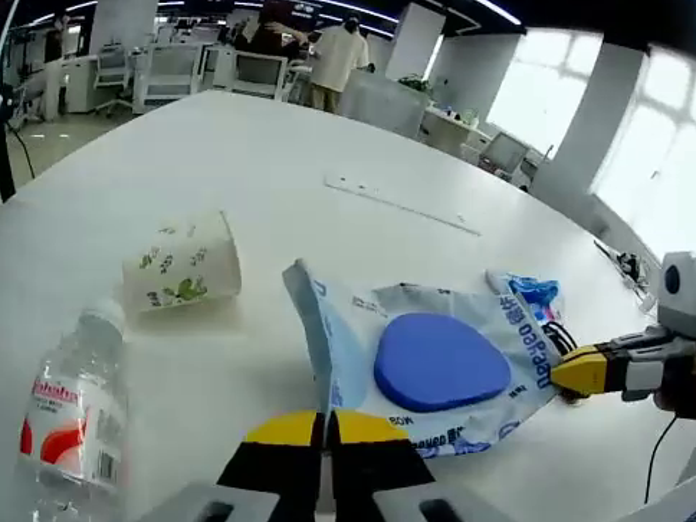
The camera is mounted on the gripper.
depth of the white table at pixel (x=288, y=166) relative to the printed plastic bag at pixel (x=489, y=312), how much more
Depth difference is 9.5 inches.

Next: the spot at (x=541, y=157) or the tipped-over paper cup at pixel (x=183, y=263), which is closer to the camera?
The nearer one is the tipped-over paper cup at pixel (x=183, y=263).

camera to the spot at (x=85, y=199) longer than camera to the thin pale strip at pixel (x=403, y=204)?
no

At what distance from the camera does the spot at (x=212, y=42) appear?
Maybe 91.7 inches.

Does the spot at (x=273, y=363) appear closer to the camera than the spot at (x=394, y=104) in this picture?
yes

